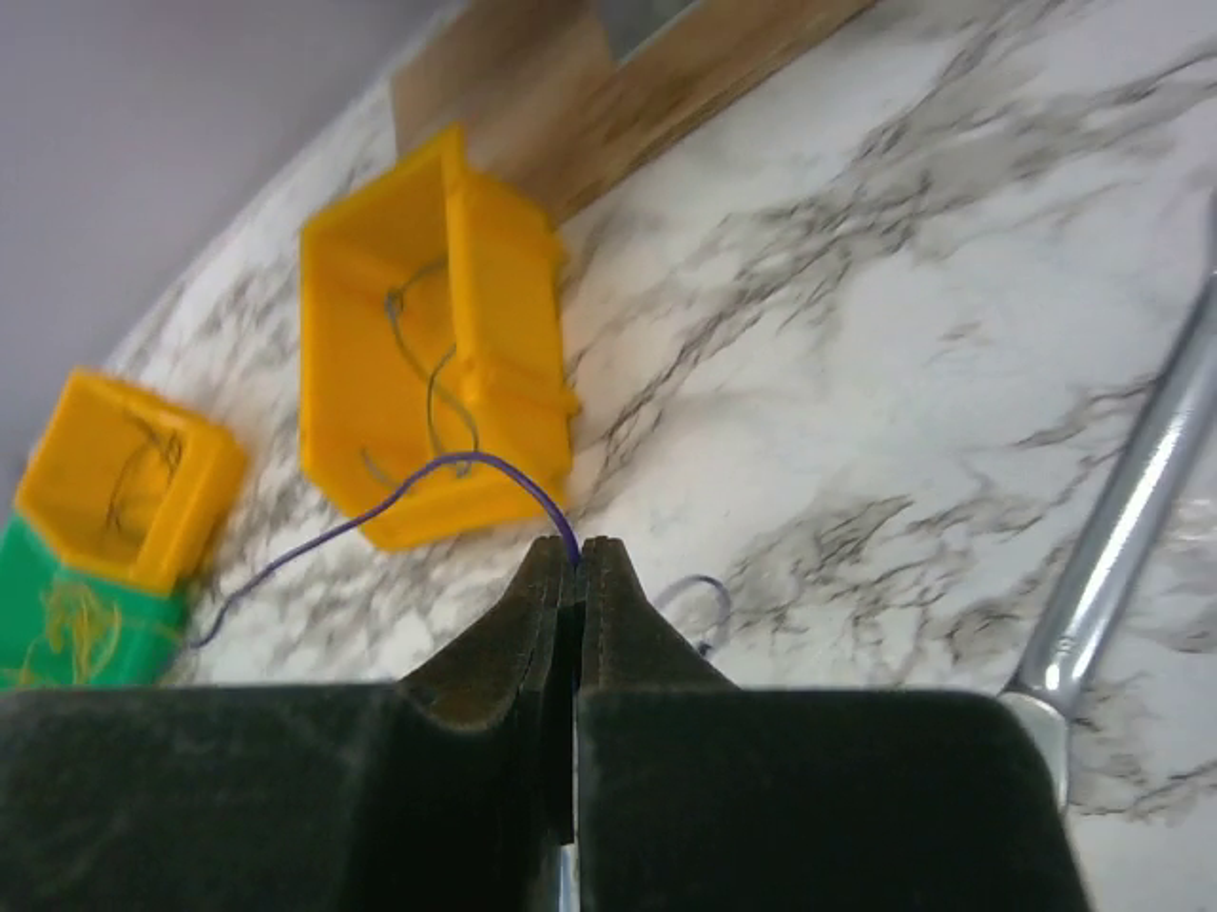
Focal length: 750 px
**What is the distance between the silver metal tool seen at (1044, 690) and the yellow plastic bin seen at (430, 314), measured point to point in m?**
approx. 0.360m

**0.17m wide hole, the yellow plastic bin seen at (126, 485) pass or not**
yes

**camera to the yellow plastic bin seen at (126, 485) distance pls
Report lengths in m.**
approx. 0.620m

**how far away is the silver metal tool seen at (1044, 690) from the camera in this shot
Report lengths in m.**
approx. 0.230m

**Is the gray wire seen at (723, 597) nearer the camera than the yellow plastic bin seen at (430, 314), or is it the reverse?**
the gray wire

